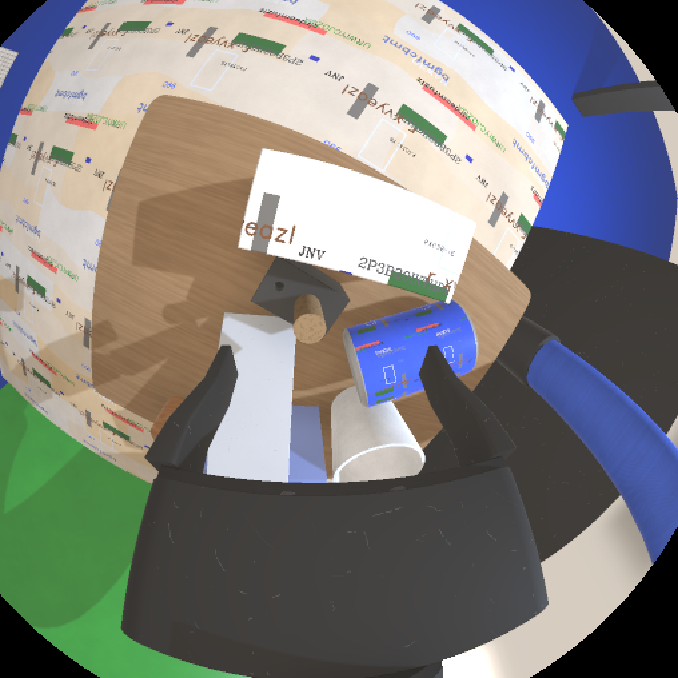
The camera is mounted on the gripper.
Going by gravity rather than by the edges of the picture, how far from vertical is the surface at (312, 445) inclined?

0°

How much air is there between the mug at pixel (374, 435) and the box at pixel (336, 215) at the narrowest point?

12 cm

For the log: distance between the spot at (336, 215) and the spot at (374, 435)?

17 cm

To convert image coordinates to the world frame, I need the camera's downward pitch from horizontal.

62°

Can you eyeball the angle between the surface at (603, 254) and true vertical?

0°

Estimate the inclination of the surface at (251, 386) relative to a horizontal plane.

45°

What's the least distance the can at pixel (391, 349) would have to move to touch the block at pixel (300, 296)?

2 cm

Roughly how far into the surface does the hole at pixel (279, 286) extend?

1 cm

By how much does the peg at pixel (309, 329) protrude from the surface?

4 cm

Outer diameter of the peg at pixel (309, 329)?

2 cm

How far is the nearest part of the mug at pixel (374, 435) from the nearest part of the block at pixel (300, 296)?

9 cm

